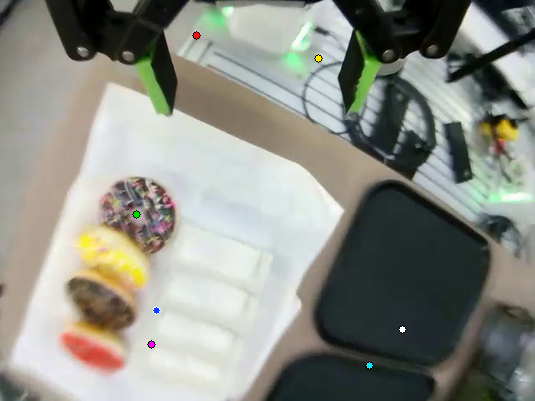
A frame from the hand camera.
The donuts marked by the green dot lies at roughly 11.5 inches from the camera.
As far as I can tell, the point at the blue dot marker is 11.7 inches from the camera.
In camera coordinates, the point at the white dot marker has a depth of 14.7 inches.
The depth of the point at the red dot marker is 21.1 inches.
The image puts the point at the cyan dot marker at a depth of 14.0 inches.
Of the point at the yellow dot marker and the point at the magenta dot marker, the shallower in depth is the point at the magenta dot marker.
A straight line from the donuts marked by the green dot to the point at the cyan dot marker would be 13.9 inches long.
